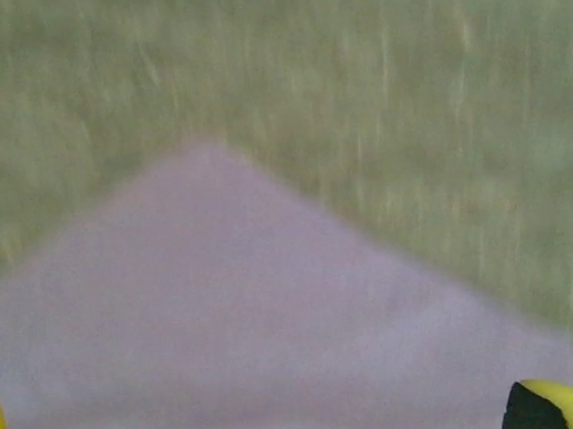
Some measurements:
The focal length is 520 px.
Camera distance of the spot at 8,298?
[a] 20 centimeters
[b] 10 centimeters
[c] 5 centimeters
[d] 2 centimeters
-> a
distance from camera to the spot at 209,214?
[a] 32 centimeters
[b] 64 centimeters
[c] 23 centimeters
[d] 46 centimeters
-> c
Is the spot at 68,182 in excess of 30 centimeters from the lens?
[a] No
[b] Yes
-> a
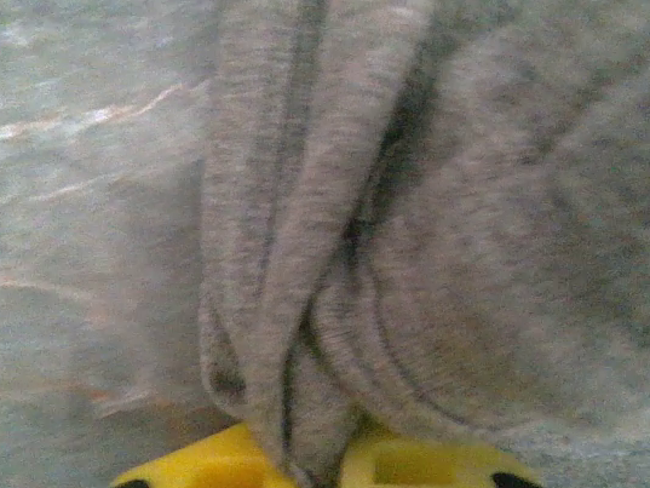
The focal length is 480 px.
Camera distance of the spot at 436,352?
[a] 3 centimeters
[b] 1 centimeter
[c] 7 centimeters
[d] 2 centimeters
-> c
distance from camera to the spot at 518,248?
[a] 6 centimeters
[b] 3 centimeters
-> a
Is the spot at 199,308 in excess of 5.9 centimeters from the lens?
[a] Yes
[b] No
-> a
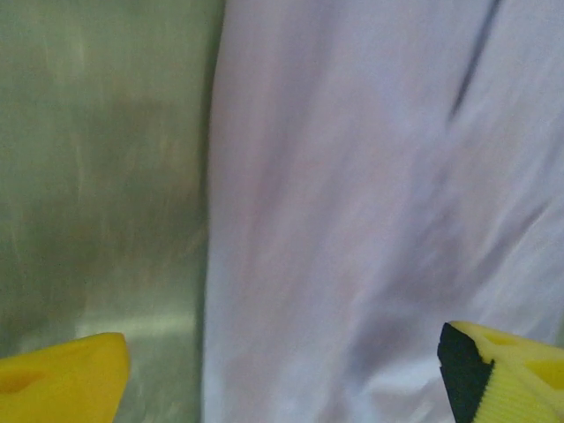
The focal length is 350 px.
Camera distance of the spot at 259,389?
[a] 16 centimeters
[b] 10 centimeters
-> a
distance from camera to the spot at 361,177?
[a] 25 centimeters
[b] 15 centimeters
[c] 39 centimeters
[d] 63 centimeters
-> b
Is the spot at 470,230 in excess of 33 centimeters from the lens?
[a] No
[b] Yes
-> a
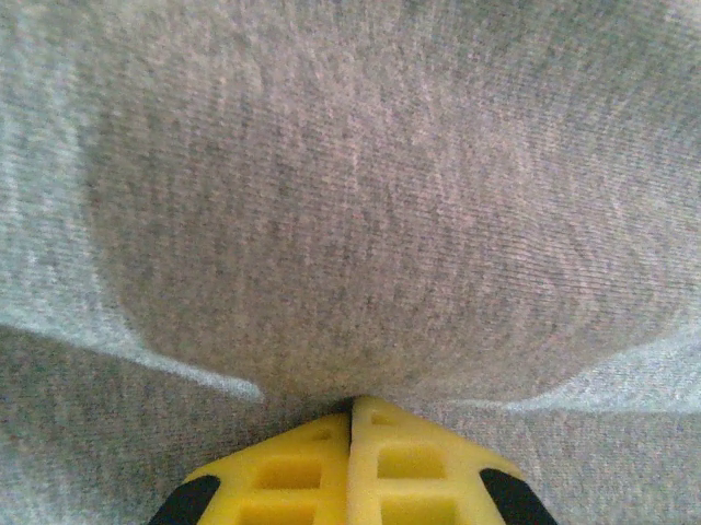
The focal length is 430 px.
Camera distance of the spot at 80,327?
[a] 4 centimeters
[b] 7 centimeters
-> b
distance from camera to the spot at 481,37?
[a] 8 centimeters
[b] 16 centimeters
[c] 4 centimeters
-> a
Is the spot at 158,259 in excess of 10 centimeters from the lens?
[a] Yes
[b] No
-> b
